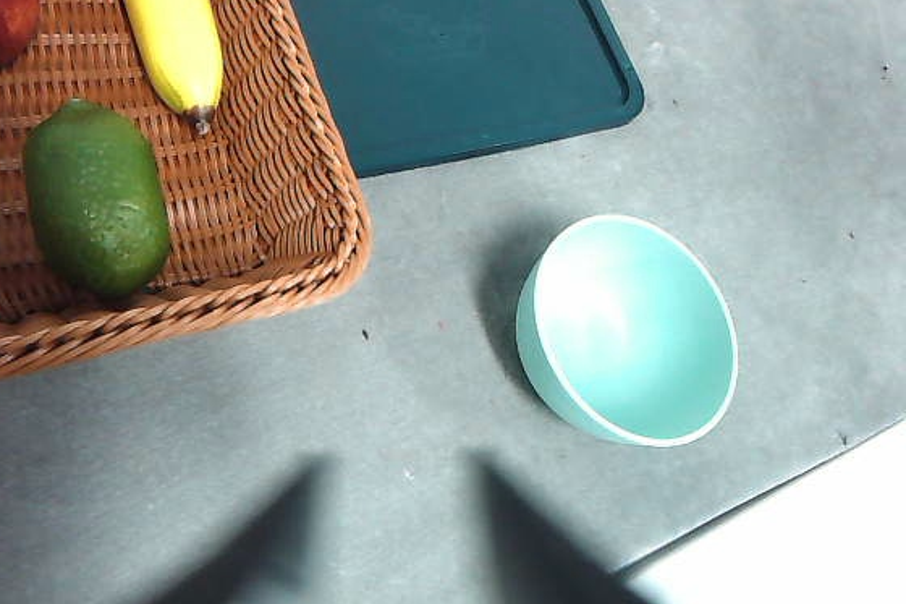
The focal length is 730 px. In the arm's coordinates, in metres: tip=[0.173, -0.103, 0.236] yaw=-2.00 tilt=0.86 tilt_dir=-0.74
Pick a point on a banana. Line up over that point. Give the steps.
Banana: pixel (165, 2)
Spot straight below the gripper: (234, 577)
Error right in the picture: about -0.061 m
Error up in the picture: about 0.244 m
Picture right, in the arm's axes = (cos(yaw), sin(yaw)) = (cos(-2.00), sin(-2.00)) = (-0.416, -0.909)
Picture up, in the arm's axes = (-sin(yaw), cos(yaw)) = (0.909, -0.416)
Move = error right * picture right + error up * picture up = -0.061 * (-0.416, -0.909) + 0.244 * (0.909, -0.416) = (0.247, -0.046) m
Target = tip + move = (0.173, -0.103) + (0.247, -0.046) = (0.420, -0.149) m
Length of the move = sqrt(0.247^2 + (-0.046)^2) = 0.251 m
Lined up to begin with (within 0.02 m)? 0.251 >= 0.02, so no
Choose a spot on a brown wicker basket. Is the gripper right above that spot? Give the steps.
Brown wicker basket: pixel (308, 148)
Spot straight below the gripper: (234, 577)
Error right in the picture: about 0.009 m
Error up in the picture: about 0.176 m
Picture right, in the arm's axes = (cos(yaw), sin(yaw)) = (cos(-2.00), sin(-2.00)) = (-0.416, -0.909)
Picture up, in the arm's axes = (-sin(yaw), cos(yaw)) = (0.909, -0.416)
Move = error right * picture right + error up * picture up = 0.009 * (-0.416, -0.909) + 0.176 * (0.909, -0.416) = (0.156, -0.081) m
Target = tip + move = (0.173, -0.103) + (0.156, -0.081) = (0.329, -0.184) m
Length of the move = sqrt(0.156^2 + (-0.081)^2) = 0.176 m
Lined up (within 0.02 m)? 0.176 >= 0.02, so no
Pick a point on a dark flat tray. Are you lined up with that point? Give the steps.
Dark flat tray: pixel (444, 42)
Spot straight below the gripper: (234, 577)
Error right in the picture: about 0.097 m
Error up in the picture: about 0.307 m
Picture right, in the arm's axes = (cos(yaw), sin(yaw)) = (cos(-2.00), sin(-2.00)) = (-0.416, -0.909)
Picture up, in the arm's axes = (-sin(yaw), cos(yaw)) = (0.909, -0.416)
Move = error right * picture right + error up * picture up = 0.097 * (-0.416, -0.909) + 0.307 * (0.909, -0.416) = (0.239, -0.216) m
Target = tip + move = (0.173, -0.103) + (0.239, -0.216) = (0.412, -0.319) m
Length of the move = sqrt(0.239^2 + (-0.216)^2) = 0.322 m
Lined up (within 0.02 m)? 0.322 >= 0.02, so no
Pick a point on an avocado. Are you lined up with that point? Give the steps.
Avocado: pixel (97, 196)
Spot straight below the gripper: (234, 577)
Error right in the picture: about -0.072 m
Error up in the picture: about 0.131 m
Picture right, in the arm's axes = (cos(yaw), sin(yaw)) = (cos(-2.00), sin(-2.00)) = (-0.416, -0.909)
Picture up, in the arm's axes = (-sin(yaw), cos(yaw)) = (0.909, -0.416)
Move = error right * picture right + error up * picture up = -0.072 * (-0.416, -0.909) + 0.131 * (0.909, -0.416) = (0.149, 0.011) m
Target = tip + move = (0.173, -0.103) + (0.149, 0.011) = (0.322, -0.092) m
Length of the move = sqrt(0.149^2 + 0.011^2) = 0.149 m
Lined up (within 0.02 m)? 0.149 >= 0.02, so no
